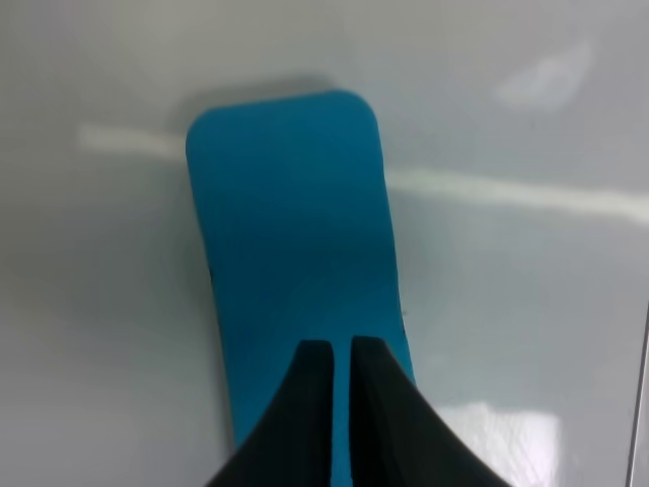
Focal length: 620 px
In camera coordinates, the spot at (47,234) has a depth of 182 millimetres.
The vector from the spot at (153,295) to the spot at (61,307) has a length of 26 millimetres.
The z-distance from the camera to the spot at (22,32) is 180 millimetres.
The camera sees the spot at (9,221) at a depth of 181 millimetres.
